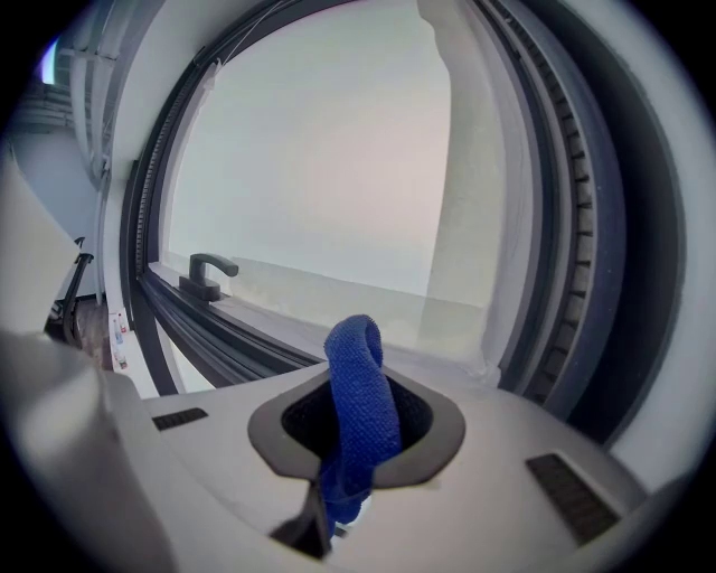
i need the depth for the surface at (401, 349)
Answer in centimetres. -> Roughly 14.6 cm.
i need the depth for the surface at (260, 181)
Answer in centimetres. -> Roughly 17.4 cm.
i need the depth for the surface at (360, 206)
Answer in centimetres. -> Roughly 14.2 cm.
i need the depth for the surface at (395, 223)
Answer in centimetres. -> Roughly 13.6 cm.
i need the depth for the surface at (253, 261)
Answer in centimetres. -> Roughly 19.1 cm.
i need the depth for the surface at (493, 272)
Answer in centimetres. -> Roughly 11.0 cm.
